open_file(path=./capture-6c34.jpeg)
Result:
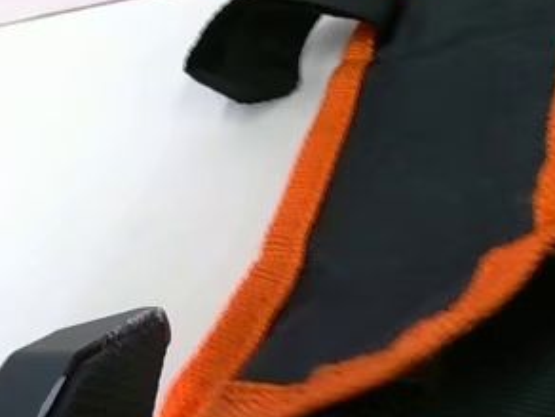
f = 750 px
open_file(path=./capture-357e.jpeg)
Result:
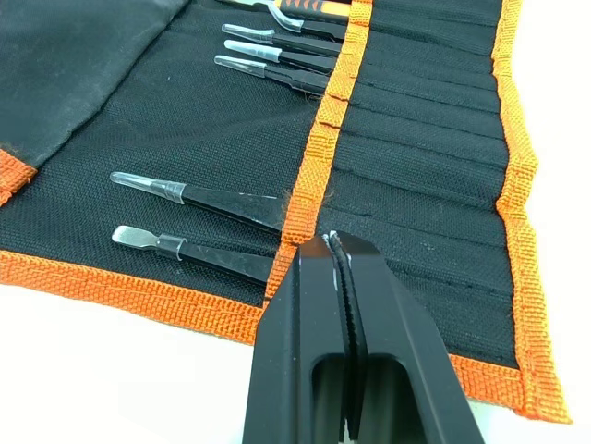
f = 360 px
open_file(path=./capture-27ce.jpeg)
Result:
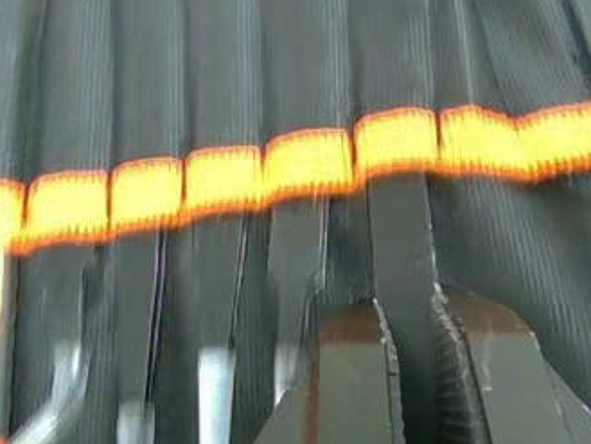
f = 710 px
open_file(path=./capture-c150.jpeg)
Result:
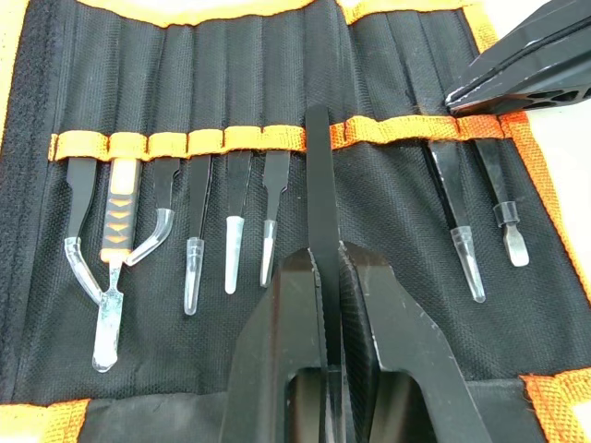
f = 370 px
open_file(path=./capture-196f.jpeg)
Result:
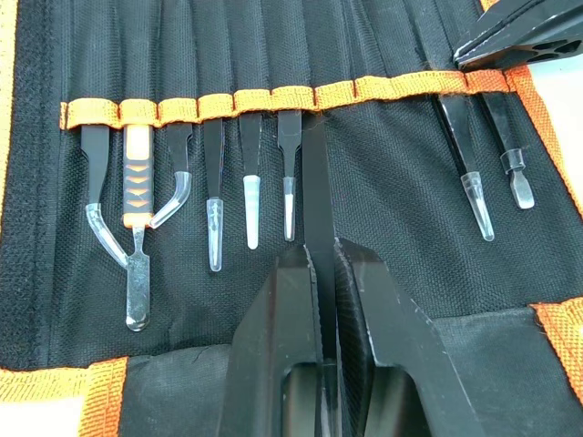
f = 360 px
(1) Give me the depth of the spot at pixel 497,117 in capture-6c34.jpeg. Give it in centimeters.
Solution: around 13.2 centimeters
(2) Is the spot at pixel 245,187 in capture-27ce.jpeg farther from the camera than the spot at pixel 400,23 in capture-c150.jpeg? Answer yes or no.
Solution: no
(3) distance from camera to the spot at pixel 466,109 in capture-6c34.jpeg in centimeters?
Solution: around 13.8 centimeters
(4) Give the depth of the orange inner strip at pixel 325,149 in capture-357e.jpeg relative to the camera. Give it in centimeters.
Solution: around 12.2 centimeters
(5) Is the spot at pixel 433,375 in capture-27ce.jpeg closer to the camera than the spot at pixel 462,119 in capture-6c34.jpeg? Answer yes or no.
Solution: yes
